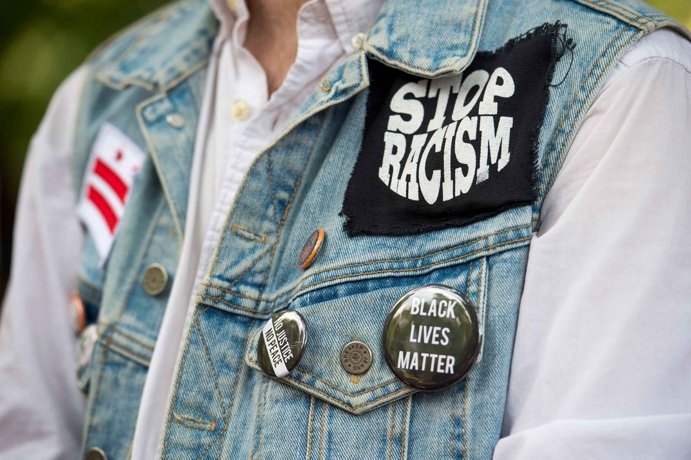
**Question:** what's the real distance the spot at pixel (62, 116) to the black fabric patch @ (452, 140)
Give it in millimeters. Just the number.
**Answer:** 337

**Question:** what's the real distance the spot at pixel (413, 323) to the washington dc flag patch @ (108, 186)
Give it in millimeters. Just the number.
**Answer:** 276

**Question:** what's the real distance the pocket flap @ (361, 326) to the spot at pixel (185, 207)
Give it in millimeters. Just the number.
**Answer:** 164

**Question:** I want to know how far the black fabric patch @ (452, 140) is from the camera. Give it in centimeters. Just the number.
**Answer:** 50.4

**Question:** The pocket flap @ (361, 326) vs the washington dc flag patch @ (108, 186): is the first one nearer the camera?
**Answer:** Yes.

